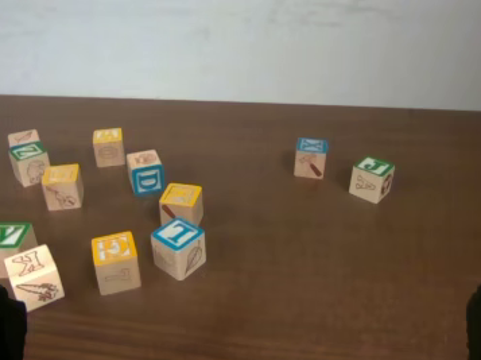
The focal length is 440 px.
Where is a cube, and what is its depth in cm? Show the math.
Pixel: (113, 247)
Endpoints: (110, 234), (121, 290)
Apparent size = √((121 - 110)² + (290 - 234)²) = 57 px
Actual size ≈ 4.1 cm
Depth = focal length · actual size / apparent size = 440 · 4.1 / 57 = 31.6 cm
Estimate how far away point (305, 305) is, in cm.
30.9
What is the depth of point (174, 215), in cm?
37.0
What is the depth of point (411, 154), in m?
0.498
